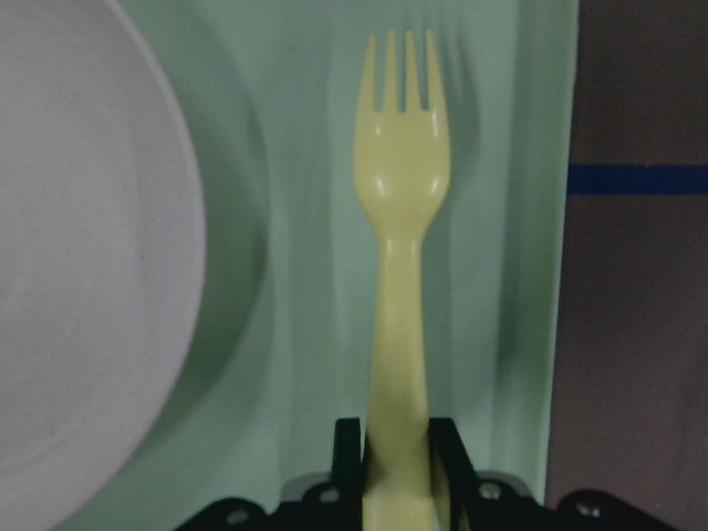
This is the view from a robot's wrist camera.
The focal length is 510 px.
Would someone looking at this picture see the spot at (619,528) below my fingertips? Yes.
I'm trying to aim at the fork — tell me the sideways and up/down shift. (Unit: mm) Correction is 2 mm to the right and 96 mm up.
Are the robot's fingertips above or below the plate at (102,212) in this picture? The robot's fingertips appear below the plate at (102,212) in the picture.
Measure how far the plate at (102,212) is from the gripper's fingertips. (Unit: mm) 124 mm from the fingertips.
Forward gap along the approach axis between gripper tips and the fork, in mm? Approx. 9 mm.
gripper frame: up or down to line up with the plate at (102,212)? For pointing at the plate at (102,212), the required vertical shift in the gripper's own frame is up.
